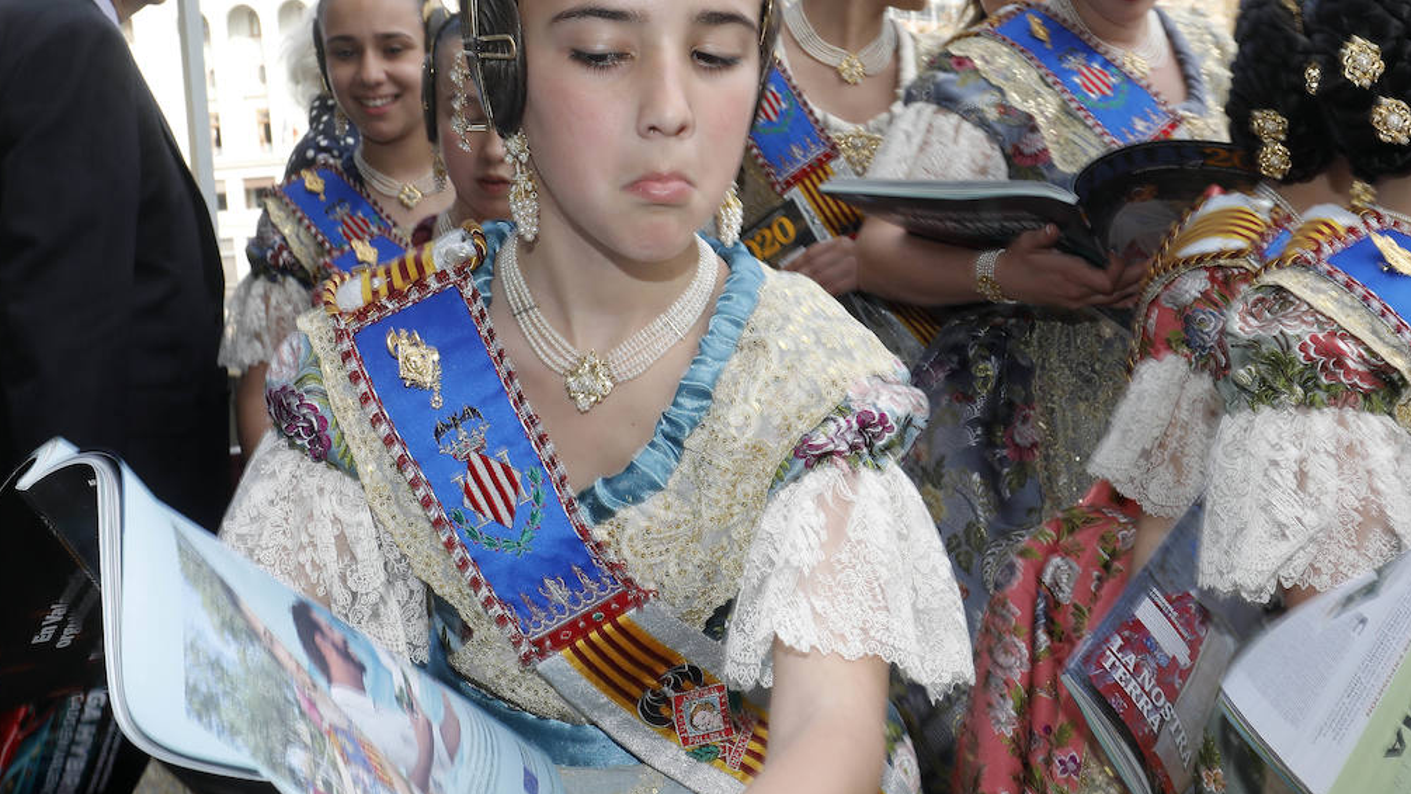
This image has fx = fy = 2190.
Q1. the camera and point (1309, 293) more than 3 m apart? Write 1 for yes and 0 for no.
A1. 0

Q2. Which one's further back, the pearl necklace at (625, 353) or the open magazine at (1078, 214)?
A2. The farther one is the open magazine.

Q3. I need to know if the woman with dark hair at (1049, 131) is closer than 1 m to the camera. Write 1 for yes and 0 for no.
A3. 0

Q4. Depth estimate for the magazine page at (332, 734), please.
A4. The camera is 0.99 m from the magazine page at (332, 734).

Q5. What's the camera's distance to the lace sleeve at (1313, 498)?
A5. Around 1.36 m.

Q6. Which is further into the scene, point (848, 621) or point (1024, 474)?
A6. point (1024, 474)

